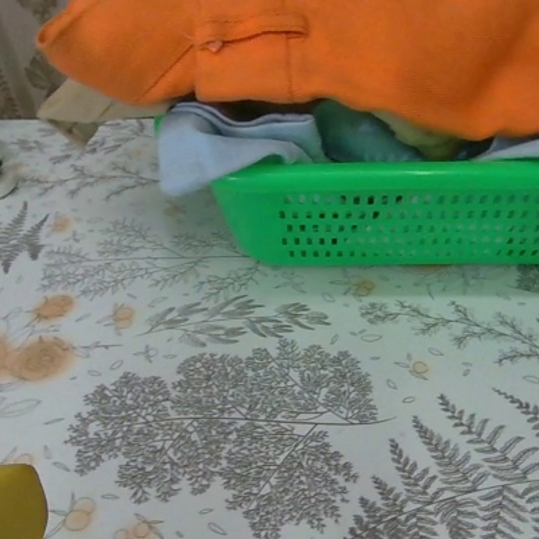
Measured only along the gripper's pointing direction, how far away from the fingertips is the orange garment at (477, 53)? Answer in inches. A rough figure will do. 9 inches.
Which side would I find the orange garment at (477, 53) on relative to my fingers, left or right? right
